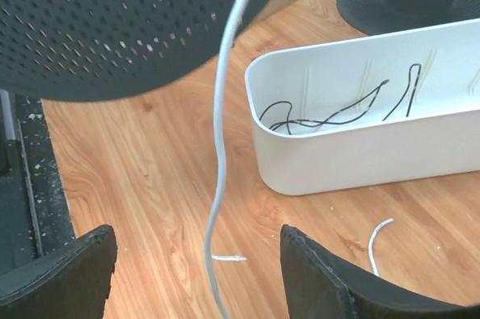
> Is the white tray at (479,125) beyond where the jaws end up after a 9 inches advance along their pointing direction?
no
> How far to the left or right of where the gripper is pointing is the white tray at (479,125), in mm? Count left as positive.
-196
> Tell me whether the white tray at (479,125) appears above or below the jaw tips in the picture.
above
